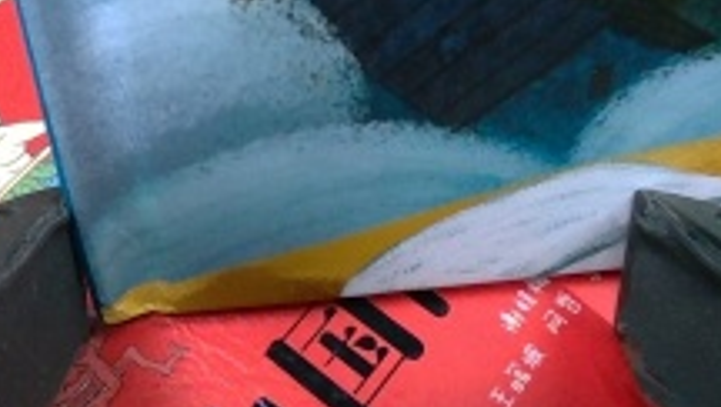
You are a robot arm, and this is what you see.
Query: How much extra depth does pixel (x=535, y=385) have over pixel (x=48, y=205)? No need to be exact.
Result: about 0.02 metres
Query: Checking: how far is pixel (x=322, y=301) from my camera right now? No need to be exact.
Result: about 0.10 metres
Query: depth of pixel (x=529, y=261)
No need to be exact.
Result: about 0.10 metres
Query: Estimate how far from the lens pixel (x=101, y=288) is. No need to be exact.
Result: about 0.08 metres
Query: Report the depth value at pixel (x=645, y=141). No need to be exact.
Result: about 0.09 metres
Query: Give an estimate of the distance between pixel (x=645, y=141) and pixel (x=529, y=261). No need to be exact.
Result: about 0.02 metres
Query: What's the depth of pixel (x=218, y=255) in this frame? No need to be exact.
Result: about 0.09 metres
